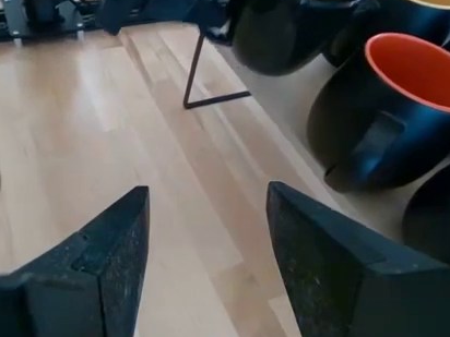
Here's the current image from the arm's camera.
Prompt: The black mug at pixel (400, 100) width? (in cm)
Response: About 9.8 centimeters.

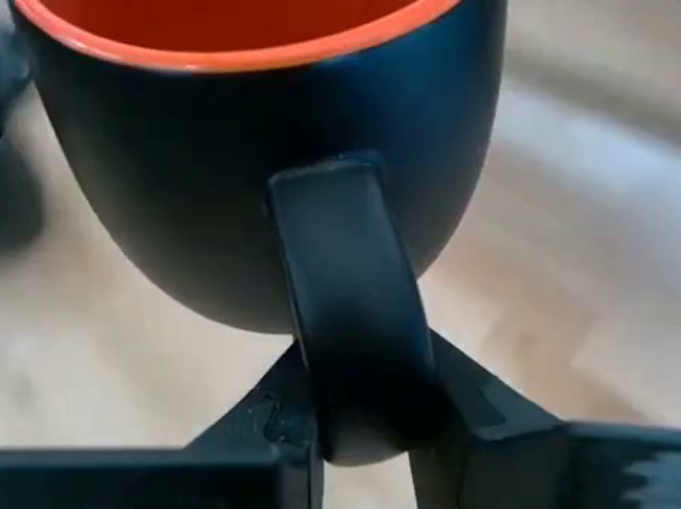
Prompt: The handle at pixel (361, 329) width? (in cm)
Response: About 1.9 centimeters.

